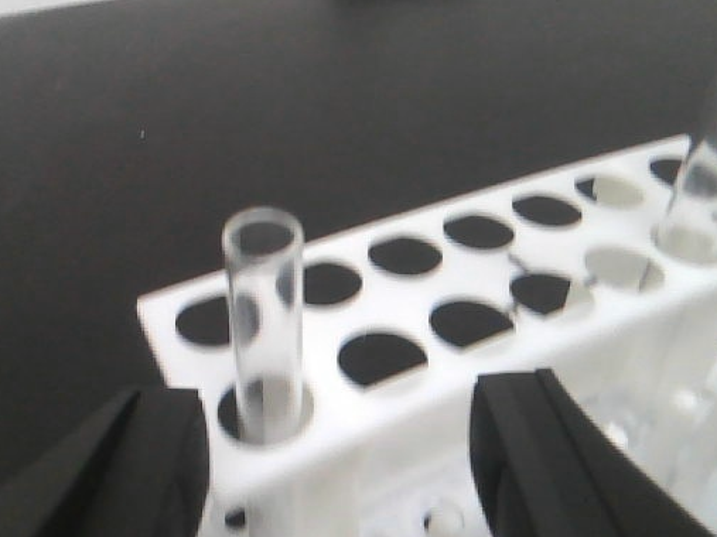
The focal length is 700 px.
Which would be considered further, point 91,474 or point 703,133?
point 703,133

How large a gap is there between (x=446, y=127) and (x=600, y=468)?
414 millimetres

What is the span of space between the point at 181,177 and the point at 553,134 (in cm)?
25.0

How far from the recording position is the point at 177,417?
0.104 meters

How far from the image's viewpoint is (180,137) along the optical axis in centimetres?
46.0

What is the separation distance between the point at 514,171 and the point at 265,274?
0.337m

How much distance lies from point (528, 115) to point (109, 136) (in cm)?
29.0

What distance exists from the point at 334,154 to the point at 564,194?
0.226 meters

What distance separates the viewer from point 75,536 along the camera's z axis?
80mm

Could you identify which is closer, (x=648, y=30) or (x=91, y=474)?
(x=91, y=474)

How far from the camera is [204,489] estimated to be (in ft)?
0.369

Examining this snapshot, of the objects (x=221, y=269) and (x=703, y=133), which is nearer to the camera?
(x=703, y=133)

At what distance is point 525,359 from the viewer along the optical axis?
0.184m

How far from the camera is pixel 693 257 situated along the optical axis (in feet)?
0.731

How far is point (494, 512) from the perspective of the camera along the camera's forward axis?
0.101 metres

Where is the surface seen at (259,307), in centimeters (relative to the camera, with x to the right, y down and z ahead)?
(-1.9, 0.8, 13.5)

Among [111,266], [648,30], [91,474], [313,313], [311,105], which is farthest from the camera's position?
[648,30]

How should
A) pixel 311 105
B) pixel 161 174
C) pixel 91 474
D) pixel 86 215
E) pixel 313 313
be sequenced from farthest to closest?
pixel 311 105 > pixel 161 174 > pixel 86 215 > pixel 313 313 > pixel 91 474

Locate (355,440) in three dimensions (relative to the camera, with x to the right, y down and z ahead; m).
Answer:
(-0.001, 0.040, 0.165)

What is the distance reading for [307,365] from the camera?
0.178 metres

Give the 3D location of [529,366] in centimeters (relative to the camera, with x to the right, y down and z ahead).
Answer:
(4.8, 2.7, 19.8)

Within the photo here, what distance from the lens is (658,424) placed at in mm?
227

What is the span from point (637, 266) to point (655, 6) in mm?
562
